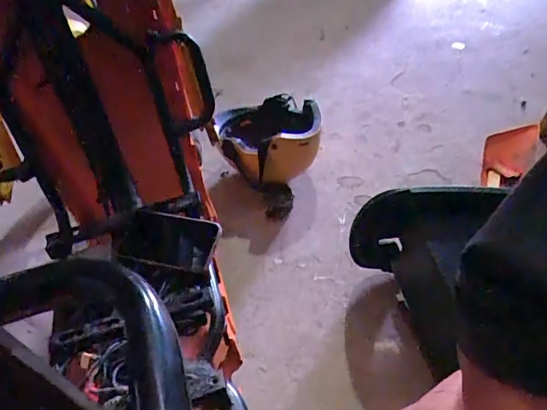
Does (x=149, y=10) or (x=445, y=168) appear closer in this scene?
(x=149, y=10)

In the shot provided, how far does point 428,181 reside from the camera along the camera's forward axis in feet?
3.422

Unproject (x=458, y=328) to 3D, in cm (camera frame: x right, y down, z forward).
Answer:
(31.3, 20.9, 78.6)

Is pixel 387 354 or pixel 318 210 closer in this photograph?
pixel 387 354

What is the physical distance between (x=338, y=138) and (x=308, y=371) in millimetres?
622

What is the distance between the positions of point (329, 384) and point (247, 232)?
0.361m

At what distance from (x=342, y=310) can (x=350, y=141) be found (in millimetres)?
476

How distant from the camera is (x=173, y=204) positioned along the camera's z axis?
691 mm

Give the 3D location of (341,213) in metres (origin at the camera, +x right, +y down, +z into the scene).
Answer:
(0.143, 0.017, 0.979)

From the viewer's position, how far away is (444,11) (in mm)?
1499

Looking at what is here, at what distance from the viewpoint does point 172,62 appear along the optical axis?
2.175ft

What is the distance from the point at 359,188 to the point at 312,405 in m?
0.486

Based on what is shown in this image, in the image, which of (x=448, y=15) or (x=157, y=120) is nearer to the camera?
(x=157, y=120)

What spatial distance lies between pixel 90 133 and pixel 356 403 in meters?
0.579

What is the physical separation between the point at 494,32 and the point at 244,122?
0.902 meters

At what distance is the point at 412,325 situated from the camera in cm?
80.0

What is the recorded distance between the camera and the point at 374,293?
2.804ft

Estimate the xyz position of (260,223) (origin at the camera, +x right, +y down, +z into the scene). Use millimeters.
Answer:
(-28, 39, 983)

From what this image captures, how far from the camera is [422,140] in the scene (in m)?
1.136

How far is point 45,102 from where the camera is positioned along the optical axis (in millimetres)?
667

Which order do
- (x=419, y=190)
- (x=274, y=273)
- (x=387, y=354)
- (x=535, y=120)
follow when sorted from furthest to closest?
(x=535, y=120)
(x=274, y=273)
(x=387, y=354)
(x=419, y=190)

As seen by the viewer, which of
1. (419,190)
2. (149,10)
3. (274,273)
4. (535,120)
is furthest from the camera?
(535,120)

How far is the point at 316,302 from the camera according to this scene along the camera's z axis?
2.797ft
